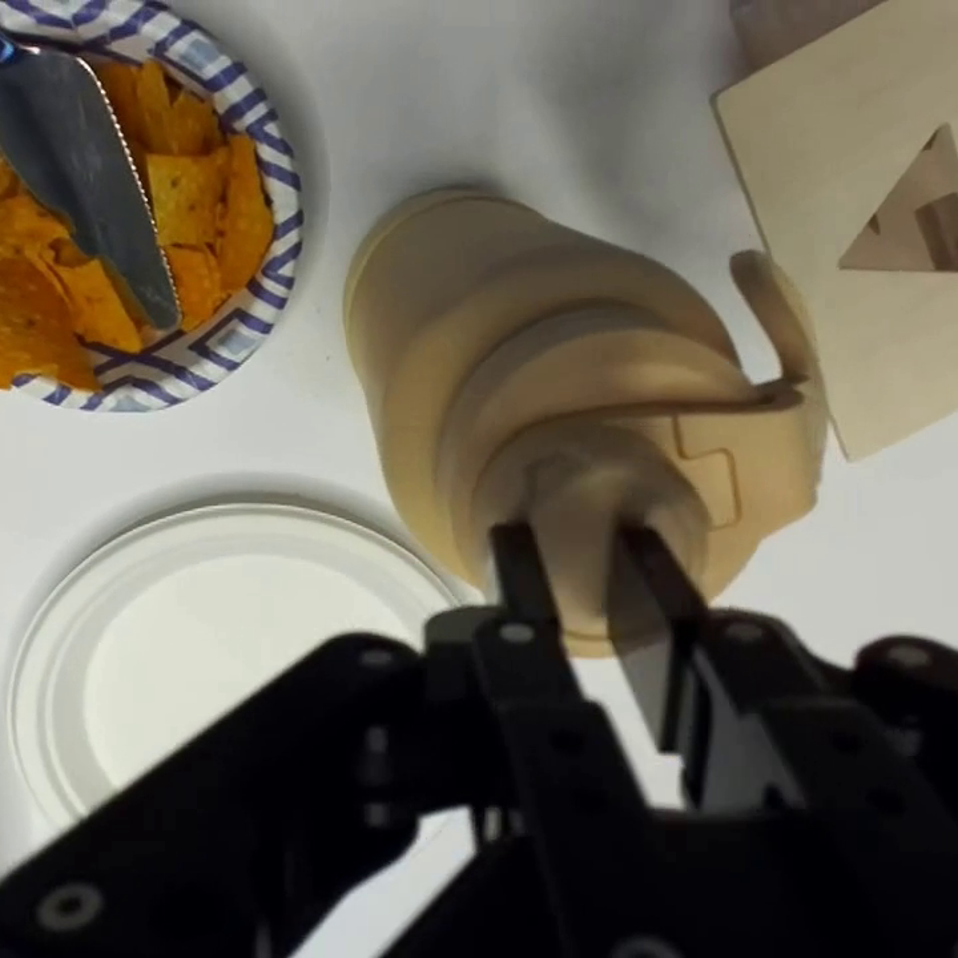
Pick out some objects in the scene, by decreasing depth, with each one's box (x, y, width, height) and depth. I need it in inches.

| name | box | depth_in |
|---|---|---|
| white plate | [9, 504, 449, 324] | 18.0 |
| orange tortilla chip | [48, 259, 93, 94] | 15.3 |
| orange tortilla chip | [166, 247, 60, 86] | 15.0 |
| orange tortilla chip | [217, 134, 57, 159] | 14.5 |
| orange tortilla chip | [146, 149, 83, 97] | 14.1 |
| orange tortilla chip | [90, 61, 58, 83] | 14.0 |
| orange tortilla chip | [166, 90, 56, 67] | 13.8 |

